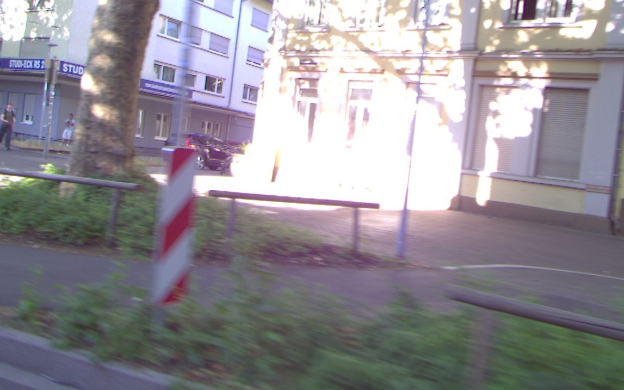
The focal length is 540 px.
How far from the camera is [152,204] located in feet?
26.7

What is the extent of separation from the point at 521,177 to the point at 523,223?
1.32m

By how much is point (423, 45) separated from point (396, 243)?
11.1 ft

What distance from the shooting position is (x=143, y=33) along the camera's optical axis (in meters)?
8.81

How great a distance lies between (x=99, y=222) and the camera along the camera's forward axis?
679cm

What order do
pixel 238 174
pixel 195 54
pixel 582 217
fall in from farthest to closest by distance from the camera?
1. pixel 195 54
2. pixel 238 174
3. pixel 582 217

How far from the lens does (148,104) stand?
32735 millimetres

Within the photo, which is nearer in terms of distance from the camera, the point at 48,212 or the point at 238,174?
the point at 48,212

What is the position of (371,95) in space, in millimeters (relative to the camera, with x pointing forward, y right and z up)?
(20697, 2353, 3749)

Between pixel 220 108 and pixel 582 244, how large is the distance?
98.4 ft

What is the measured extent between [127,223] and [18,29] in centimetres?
2887

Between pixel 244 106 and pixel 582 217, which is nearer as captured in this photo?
pixel 582 217

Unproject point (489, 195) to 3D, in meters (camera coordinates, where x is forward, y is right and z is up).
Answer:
(15.85, 5.31, 0.00)

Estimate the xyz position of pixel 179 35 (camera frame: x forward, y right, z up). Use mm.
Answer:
(34418, -8508, 9925)

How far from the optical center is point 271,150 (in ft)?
65.3

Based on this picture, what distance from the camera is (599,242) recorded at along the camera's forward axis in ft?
40.8

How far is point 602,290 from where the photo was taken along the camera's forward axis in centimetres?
723

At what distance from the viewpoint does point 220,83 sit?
39326 millimetres

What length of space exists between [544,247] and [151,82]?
25687mm

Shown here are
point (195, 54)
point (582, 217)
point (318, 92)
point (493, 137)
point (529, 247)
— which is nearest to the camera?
point (529, 247)

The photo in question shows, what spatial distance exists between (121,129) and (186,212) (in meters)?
5.93

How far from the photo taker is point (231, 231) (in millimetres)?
6533

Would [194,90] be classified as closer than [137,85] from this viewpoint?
No
